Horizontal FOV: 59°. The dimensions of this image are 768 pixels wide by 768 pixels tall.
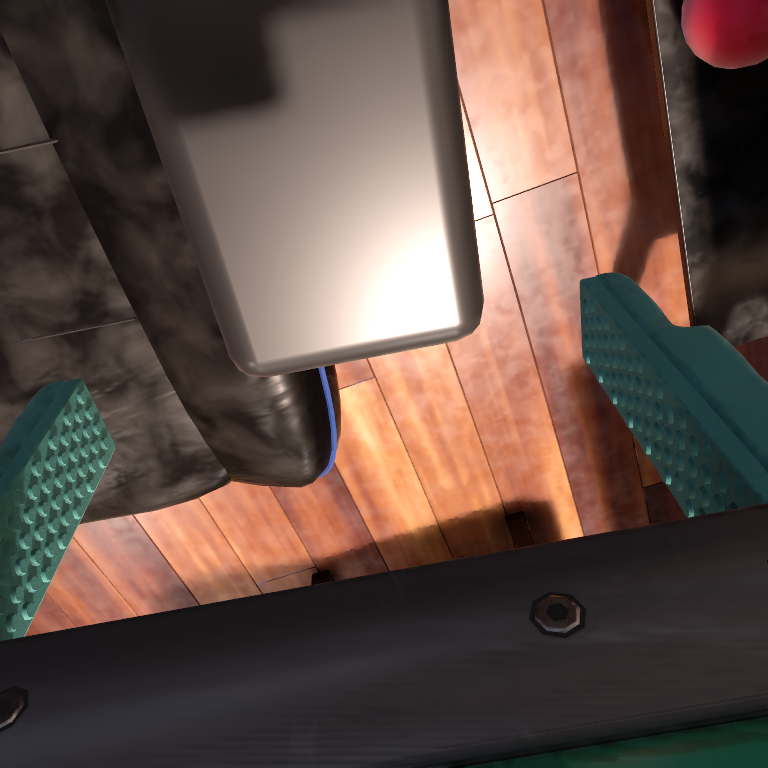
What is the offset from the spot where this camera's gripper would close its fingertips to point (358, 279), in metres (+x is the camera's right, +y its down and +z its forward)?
(0.003, -0.029, 0.057)

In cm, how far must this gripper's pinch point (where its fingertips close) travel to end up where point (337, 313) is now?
6.6

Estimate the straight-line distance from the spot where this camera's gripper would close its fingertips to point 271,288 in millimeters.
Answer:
67

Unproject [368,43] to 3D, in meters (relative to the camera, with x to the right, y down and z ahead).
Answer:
(-0.004, -0.089, 0.176)

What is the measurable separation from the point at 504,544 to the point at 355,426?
390 millimetres

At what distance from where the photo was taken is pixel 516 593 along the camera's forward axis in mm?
61

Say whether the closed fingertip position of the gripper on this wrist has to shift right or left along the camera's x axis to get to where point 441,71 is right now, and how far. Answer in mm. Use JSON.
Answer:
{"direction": "right", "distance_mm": 26}

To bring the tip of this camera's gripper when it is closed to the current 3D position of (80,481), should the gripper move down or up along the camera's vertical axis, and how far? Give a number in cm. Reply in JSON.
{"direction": "down", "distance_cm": 2.4}

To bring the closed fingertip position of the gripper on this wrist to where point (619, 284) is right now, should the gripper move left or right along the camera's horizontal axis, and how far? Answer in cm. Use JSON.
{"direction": "right", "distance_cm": 5.9}

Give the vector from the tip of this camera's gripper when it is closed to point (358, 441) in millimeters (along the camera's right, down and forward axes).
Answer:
(-32, 100, 971)

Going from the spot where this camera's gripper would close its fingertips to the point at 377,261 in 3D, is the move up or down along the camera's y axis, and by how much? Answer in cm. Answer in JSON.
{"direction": "up", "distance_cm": 3.4}

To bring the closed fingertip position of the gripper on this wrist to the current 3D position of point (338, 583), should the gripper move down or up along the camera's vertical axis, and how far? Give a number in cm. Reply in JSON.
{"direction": "down", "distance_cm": 2.4}

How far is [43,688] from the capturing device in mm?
62

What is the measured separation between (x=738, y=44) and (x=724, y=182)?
165 mm

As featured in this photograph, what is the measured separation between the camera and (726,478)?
0.09 meters

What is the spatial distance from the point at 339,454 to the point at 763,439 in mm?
1058

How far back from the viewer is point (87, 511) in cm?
55.8

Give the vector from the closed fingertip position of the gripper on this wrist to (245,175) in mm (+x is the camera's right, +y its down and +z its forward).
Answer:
(-29, -56, 39)

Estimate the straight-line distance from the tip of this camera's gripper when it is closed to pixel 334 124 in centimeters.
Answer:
7.6

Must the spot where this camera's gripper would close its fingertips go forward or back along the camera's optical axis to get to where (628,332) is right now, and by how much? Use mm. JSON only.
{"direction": "back", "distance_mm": 31}
